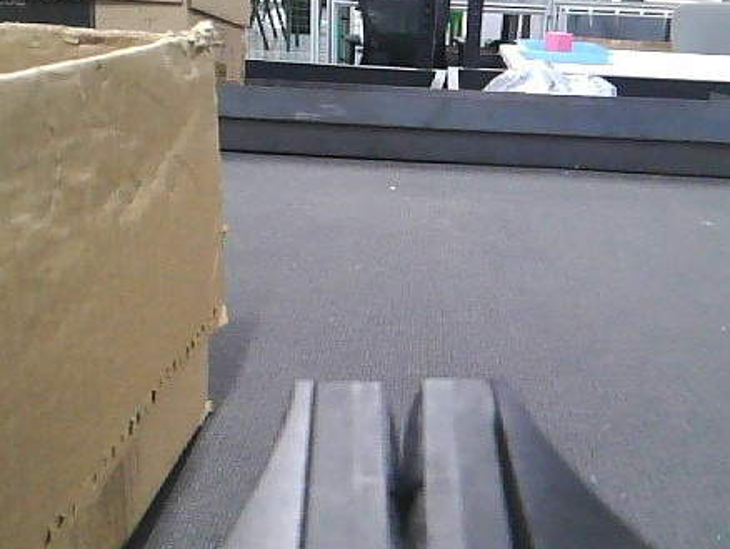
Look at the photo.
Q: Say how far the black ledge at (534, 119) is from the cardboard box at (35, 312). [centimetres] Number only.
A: 83.1
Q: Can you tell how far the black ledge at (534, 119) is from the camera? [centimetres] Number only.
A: 97.7
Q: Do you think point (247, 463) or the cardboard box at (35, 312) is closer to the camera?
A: cardboard box at (35, 312)
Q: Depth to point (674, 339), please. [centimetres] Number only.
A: 54.8
